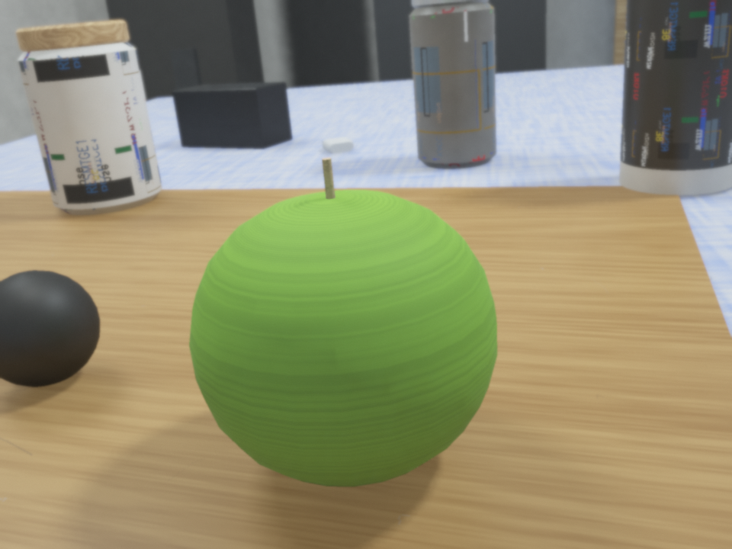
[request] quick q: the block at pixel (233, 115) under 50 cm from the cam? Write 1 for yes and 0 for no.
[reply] 0
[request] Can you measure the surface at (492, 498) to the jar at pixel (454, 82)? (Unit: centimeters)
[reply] 39.6 cm.
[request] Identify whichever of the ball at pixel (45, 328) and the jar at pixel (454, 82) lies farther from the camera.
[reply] The jar.
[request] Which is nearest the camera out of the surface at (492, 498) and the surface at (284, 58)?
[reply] The surface at (492, 498).
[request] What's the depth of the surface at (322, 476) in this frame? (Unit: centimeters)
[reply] 16.8 cm.
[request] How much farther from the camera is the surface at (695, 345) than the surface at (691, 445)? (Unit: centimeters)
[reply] 5.3 cm.
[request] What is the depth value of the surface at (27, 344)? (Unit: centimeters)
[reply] 23.7 cm.
